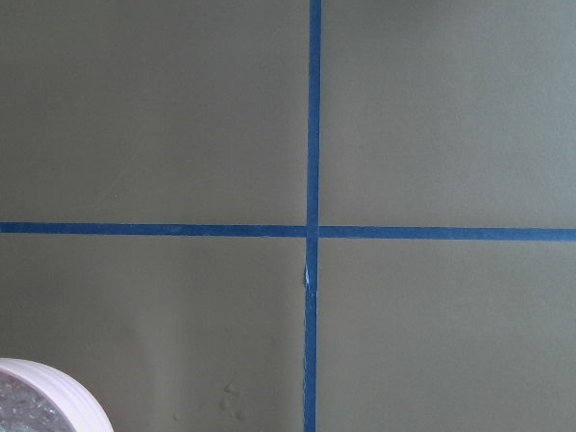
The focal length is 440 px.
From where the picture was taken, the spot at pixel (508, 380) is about 14.3 inches away.
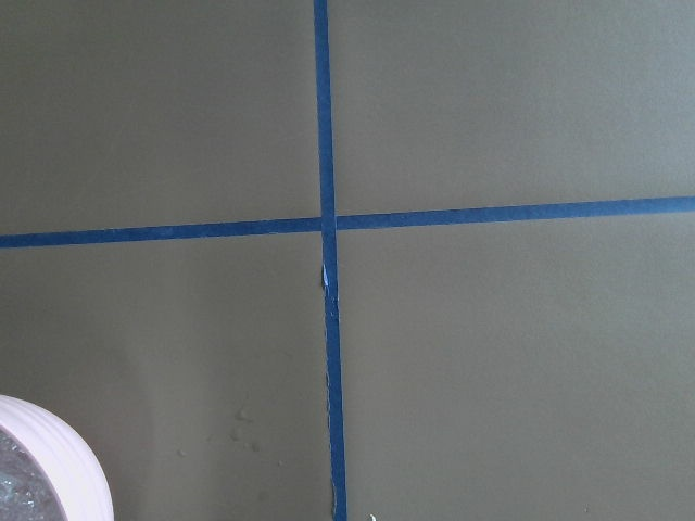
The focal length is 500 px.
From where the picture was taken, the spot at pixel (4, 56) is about 15.3 inches away.
